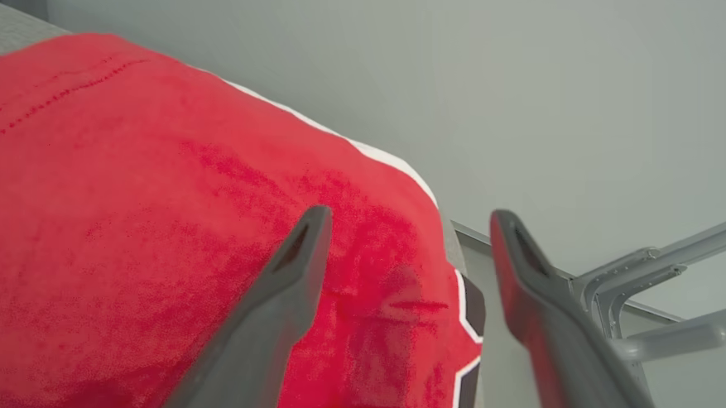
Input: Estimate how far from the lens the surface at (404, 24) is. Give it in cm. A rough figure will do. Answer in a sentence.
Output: The photo places the surface at (404, 24) at a depth of 45 centimetres.
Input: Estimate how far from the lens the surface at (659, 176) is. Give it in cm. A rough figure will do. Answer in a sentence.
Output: The photo places the surface at (659, 176) at a depth of 58 centimetres.
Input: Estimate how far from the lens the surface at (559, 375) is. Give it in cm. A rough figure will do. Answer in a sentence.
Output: The photo places the surface at (559, 375) at a depth of 6 centimetres.
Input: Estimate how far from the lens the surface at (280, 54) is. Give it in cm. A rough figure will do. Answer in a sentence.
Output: The photo places the surface at (280, 54) at a depth of 50 centimetres.
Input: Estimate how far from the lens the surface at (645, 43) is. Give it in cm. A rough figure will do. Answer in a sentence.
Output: The photo places the surface at (645, 43) at a depth of 43 centimetres.
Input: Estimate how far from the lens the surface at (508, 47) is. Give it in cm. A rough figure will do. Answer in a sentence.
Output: The photo places the surface at (508, 47) at a depth of 45 centimetres.
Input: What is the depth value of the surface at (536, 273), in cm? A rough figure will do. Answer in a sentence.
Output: The z-distance from the camera to the surface at (536, 273) is 8 centimetres.
